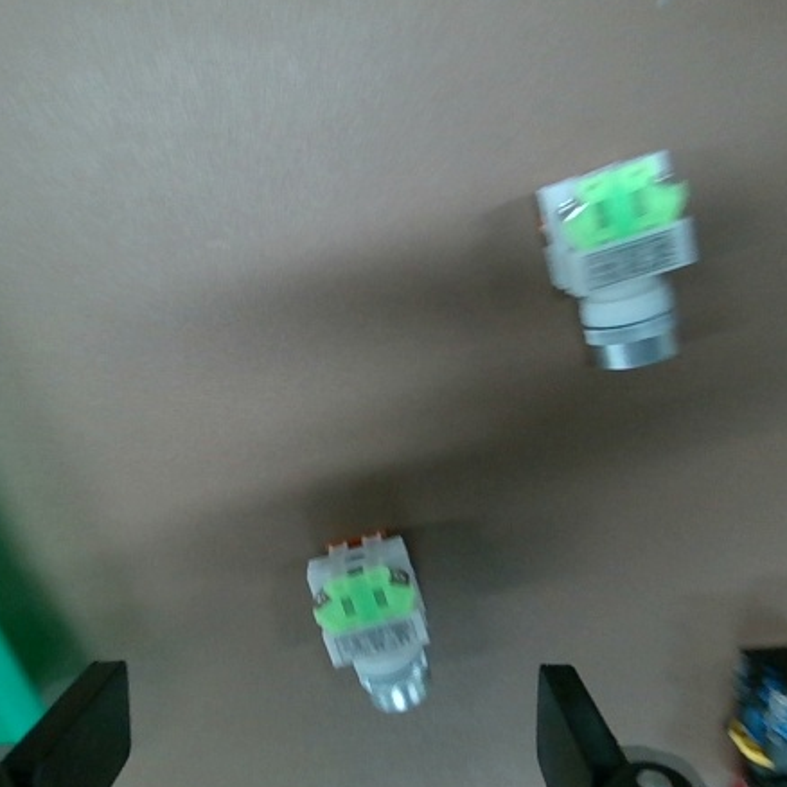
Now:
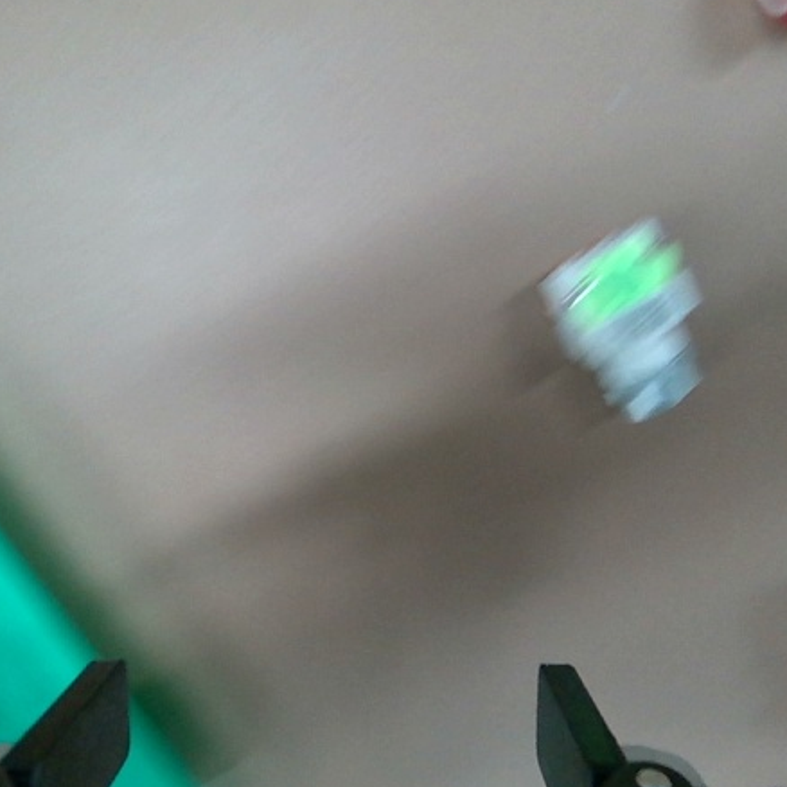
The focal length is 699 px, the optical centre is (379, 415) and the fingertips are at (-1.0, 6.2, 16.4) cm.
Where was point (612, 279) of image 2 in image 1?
[608, 204]
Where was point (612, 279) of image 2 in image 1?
[608, 204]
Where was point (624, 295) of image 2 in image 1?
[622, 223]
